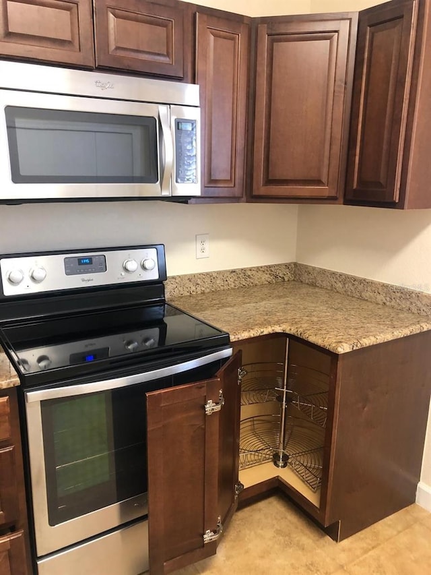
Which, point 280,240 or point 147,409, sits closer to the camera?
point 147,409

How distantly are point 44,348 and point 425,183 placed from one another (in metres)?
1.44

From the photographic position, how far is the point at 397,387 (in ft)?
6.03

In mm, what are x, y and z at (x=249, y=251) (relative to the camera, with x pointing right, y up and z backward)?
(171, 183, -2365)

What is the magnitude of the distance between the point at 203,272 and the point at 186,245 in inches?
6.3

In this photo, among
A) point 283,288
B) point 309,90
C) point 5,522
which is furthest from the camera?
point 283,288

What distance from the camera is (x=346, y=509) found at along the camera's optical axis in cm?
183

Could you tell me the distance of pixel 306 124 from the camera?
6.10 ft

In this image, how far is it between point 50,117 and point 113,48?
32 cm

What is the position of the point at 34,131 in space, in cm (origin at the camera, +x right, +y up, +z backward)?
(-54, 46, -140)

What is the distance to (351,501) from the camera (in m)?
1.84

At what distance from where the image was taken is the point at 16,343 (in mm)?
1533

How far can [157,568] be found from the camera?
1.49 meters

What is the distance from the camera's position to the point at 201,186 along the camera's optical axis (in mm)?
1812

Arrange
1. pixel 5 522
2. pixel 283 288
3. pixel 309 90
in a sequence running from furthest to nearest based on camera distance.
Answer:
pixel 283 288 → pixel 309 90 → pixel 5 522

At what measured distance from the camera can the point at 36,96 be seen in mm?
1369

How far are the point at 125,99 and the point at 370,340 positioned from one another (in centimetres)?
116

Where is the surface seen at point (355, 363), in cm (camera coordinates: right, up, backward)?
(50, -27, -167)

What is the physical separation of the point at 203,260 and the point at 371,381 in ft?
3.05

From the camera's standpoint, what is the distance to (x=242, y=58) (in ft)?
5.90

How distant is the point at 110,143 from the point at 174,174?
25 centimetres

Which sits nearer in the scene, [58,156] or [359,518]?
[58,156]
